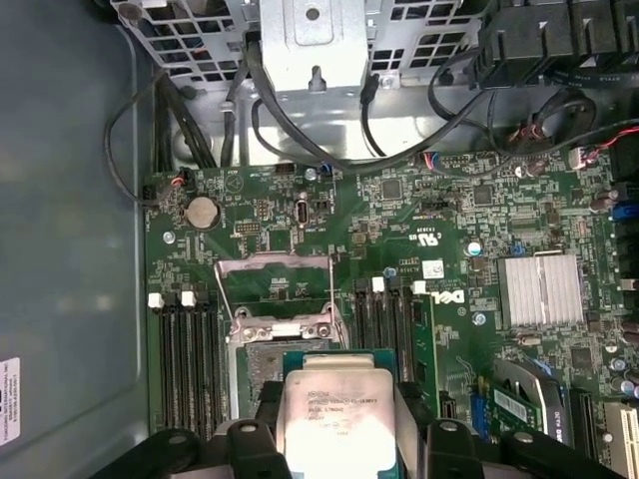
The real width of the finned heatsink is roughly 5 cm.
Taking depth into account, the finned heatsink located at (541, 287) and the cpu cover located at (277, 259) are 16 cm apart.
